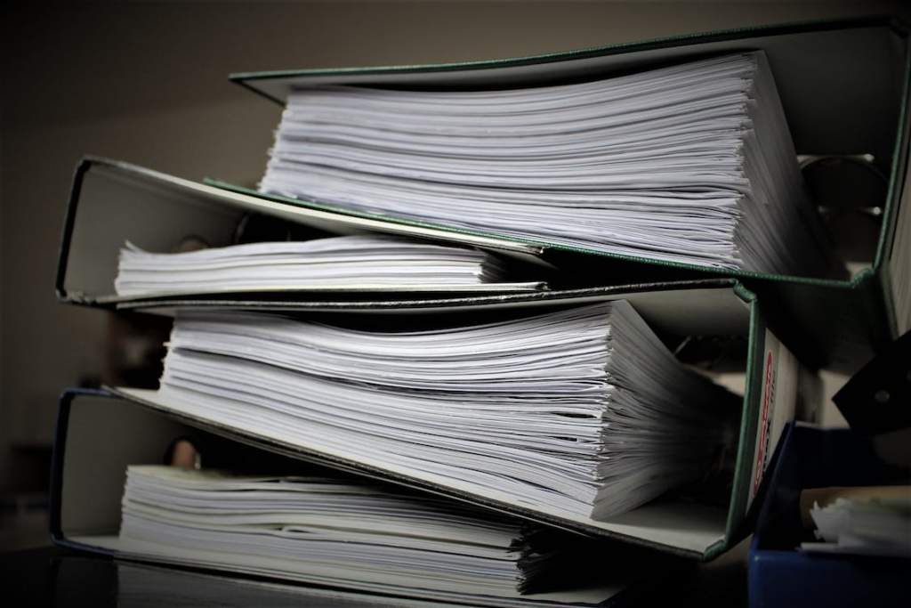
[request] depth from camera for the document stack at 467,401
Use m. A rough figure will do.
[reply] 0.45 meters.
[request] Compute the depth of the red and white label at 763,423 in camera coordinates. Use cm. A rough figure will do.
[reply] 43 centimeters.
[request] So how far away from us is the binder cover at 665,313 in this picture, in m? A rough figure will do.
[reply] 0.46 meters.
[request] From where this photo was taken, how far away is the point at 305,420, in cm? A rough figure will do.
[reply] 48 centimeters.
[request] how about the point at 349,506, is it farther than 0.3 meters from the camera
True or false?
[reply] True.
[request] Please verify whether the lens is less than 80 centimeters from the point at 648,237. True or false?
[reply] True.
